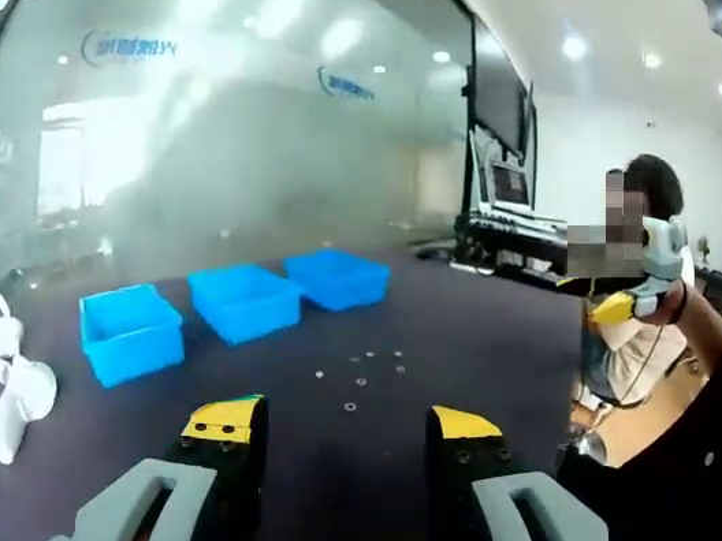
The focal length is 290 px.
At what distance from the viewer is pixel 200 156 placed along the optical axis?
20.89 inches

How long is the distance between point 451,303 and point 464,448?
1.441ft

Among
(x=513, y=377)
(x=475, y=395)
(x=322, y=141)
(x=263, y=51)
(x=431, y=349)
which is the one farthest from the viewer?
(x=322, y=141)

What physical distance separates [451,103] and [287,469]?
1.55 meters

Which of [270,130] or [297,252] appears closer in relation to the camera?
[270,130]

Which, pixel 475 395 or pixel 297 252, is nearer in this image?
pixel 475 395

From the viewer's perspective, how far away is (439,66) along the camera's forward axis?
3.620 feet

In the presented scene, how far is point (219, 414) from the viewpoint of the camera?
0.08 meters

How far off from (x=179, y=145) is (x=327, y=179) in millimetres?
434

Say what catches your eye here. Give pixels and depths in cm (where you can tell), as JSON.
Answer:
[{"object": "dark monitor", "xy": [499, 93], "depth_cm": 73.9}, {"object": "frosted glass wall", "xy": [242, 141]}, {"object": "dark counter", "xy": [475, 332], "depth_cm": 38.7}]

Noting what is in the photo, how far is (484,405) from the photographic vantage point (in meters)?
0.24

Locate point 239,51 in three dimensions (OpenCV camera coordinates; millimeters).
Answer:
(-280, -532, 504)

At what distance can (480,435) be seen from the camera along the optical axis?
0.254 feet

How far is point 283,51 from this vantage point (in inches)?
23.06

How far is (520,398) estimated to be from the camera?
0.24 m

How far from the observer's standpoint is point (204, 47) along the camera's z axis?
0.44 metres

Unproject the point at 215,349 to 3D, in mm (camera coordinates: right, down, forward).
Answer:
(-169, 91, 298)

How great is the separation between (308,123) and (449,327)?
25.00 inches
